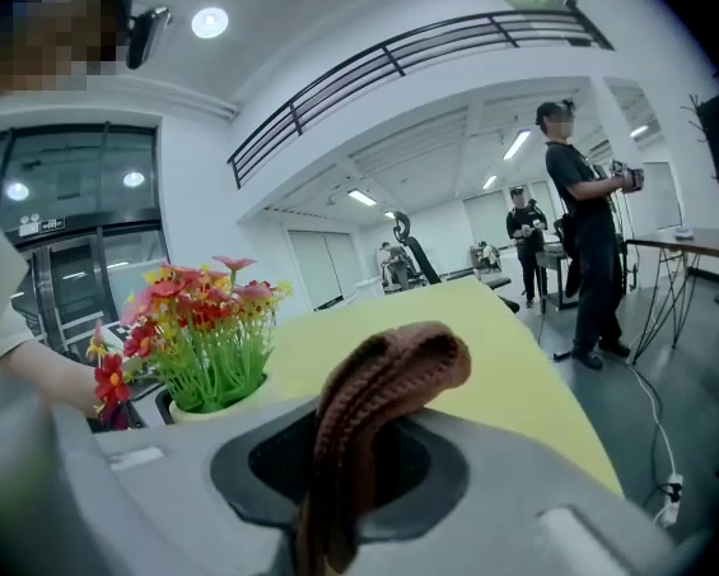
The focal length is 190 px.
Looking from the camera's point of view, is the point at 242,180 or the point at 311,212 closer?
the point at 242,180

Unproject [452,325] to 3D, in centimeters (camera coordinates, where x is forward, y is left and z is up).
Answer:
(39.1, -20.1, -7.9)

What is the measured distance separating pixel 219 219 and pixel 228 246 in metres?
0.471

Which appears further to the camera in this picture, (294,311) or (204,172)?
(294,311)

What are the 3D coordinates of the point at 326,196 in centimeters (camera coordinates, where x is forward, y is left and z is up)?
(385.1, 67.9, 193.9)

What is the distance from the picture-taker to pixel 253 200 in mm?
2624

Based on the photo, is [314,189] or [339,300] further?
[339,300]

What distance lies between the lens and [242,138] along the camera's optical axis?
2.621 meters

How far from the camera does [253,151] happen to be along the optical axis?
2.563m

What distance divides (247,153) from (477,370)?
3.940 m

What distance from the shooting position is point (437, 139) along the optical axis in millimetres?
2614

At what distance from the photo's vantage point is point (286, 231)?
3.934m

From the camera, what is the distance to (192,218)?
2.179 meters

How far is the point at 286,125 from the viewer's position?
2.228m

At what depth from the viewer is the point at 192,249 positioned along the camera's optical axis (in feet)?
7.062

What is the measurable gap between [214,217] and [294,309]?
2.222 m

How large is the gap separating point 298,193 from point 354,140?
1.686 m

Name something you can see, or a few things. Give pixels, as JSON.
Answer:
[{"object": "brown knitted cloth", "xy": [368, 418]}, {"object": "pot", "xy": [210, 412]}]
